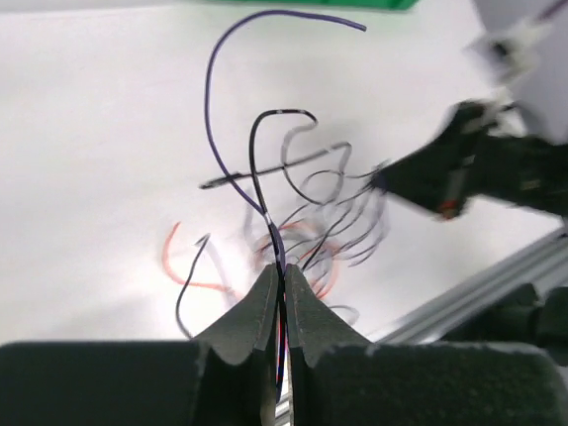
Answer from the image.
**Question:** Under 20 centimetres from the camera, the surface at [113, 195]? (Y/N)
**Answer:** N.

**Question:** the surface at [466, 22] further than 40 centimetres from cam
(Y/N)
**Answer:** Y.

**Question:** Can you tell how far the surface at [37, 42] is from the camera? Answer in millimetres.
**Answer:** Around 396 millimetres.

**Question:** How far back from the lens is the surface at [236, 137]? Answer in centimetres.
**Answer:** About 46.1 centimetres.

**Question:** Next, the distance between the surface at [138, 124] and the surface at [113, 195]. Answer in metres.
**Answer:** 0.083 metres

